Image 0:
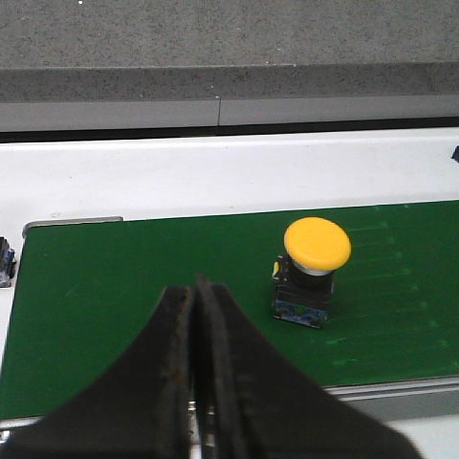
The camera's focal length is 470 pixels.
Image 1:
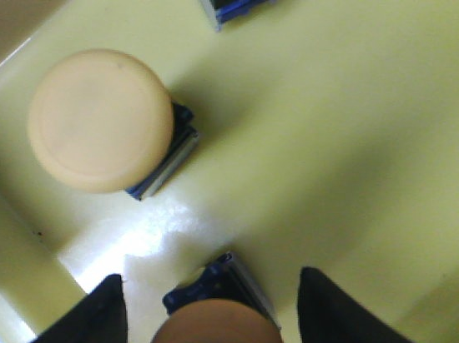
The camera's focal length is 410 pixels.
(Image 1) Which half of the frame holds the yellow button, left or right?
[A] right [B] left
B

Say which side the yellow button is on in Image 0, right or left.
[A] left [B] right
B

